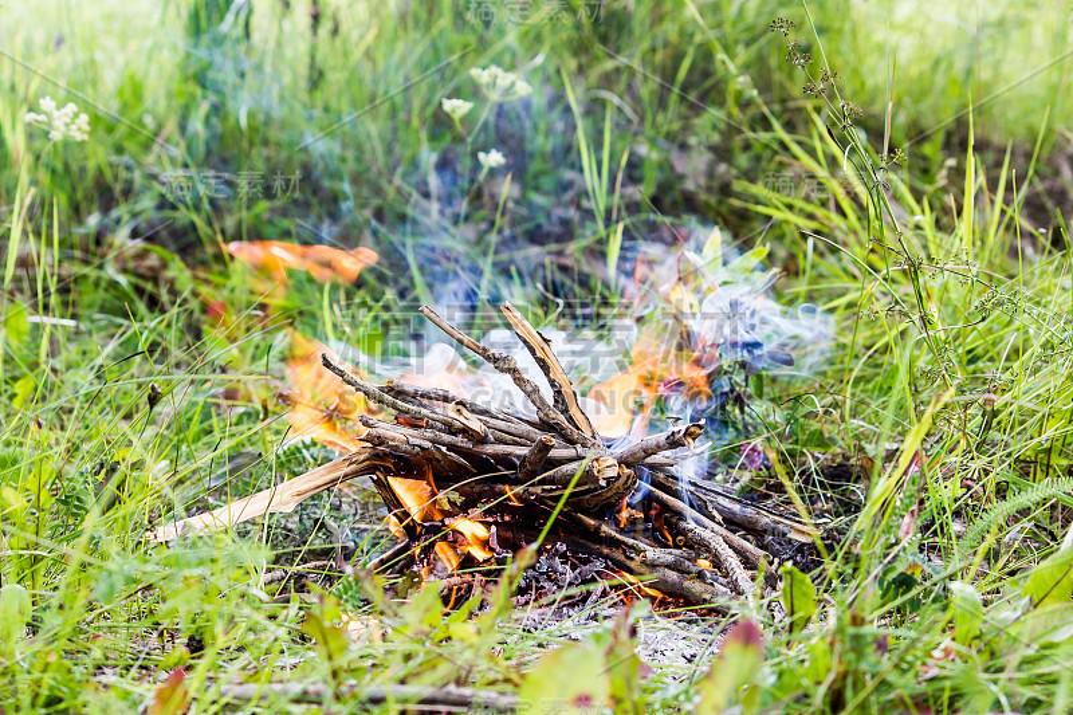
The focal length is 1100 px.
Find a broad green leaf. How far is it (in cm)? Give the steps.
Location: (734, 672)
Endpoints: (716, 714), (754, 623)
Size in the image = sqrt((754 - 716)^2 + (714 - 623)^2) = 99 px
Actual size ≈ 6.3 cm
Depth = focal length * actual size / size in the image = 1100 * 6.3 / 99 = 70.0 cm
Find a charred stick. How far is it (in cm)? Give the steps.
Location: (376, 695)
Endpoints: (220, 690), (526, 703)
Size in the image = sqrt((526 - 220)^2 + (703 - 690)^2) = 306 px
Actual size ≈ 20.4 cm
Depth = focal length * actual size / size in the image = 1100 * 20.4 / 306 = 73.3 cm
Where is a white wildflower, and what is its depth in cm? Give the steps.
Location: (61, 121)
Endpoints: (27, 112), (89, 130)
Size in the image = sqrt((89 - 27)^2 + (130 - 112)^2) = 65 px
Actual size ≈ 7.8 cm
Depth = focal length * actual size / size in the image = 1100 * 7.8 / 65 = 132.0 cm
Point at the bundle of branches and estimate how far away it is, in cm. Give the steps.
Location: (537, 482)
Endpoints: (166, 525), (810, 535)
Size in the image = sqrt((810 - 166)^2 + (535 - 525)^2) = 644 px
Actual size ≈ 54.8 cm
Depth = focal length * actual size / size in the image = 1100 * 54.8 / 644 = 93.6 cm
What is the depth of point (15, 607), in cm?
78.5
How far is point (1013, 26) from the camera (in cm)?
182.6
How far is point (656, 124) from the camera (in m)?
1.740
